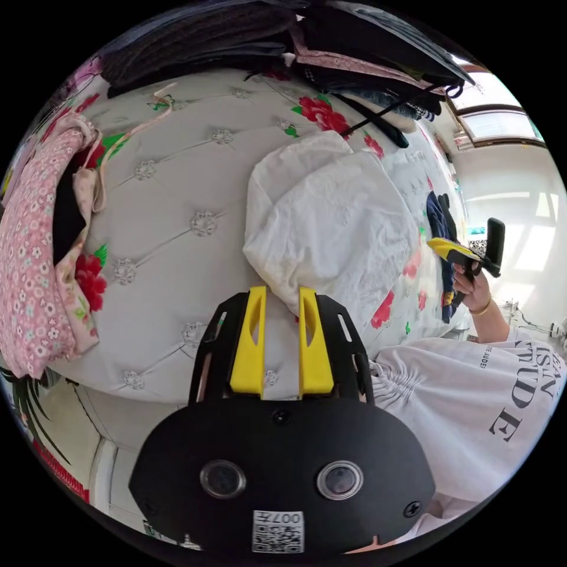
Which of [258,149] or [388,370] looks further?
[388,370]

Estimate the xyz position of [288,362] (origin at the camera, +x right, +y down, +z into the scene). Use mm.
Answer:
(5, 154, 326)

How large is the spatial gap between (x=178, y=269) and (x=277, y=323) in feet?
0.665

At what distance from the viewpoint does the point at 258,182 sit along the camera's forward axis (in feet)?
0.917

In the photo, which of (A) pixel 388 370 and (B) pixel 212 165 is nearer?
(B) pixel 212 165

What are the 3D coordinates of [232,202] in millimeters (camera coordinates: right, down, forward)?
(-96, -154, 267)

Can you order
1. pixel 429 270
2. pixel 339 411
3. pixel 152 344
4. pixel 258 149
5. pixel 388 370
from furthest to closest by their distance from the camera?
pixel 429 270 > pixel 388 370 > pixel 258 149 > pixel 152 344 > pixel 339 411

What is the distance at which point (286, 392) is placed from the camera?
0.331 meters

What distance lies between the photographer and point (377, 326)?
44.5cm

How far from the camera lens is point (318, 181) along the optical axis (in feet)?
0.835

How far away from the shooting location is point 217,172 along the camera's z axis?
24.8 cm

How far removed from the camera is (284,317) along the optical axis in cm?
32.2

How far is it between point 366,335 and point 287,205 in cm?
39.0

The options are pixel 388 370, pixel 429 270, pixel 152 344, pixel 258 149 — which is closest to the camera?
pixel 152 344

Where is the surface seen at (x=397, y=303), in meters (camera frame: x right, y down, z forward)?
(0.380, 0.051, 0.491)

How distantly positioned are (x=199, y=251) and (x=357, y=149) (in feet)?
1.801

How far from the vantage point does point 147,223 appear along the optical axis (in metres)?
0.209

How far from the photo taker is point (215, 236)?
26.1cm

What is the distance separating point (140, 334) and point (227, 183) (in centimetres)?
30.6

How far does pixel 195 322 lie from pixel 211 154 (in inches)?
12.37

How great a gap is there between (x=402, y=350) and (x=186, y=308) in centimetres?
51.7

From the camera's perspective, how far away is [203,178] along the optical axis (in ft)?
0.785
